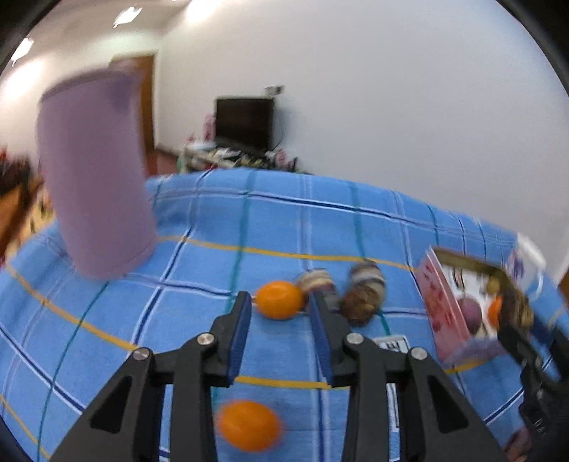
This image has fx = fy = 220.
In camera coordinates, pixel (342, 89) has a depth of 47.1 inches.
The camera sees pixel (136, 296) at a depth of 7.0 inches.
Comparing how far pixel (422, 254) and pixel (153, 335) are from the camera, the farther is pixel (422, 254).
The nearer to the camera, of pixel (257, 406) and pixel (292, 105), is pixel (257, 406).
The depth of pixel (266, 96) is 60.8 inches.
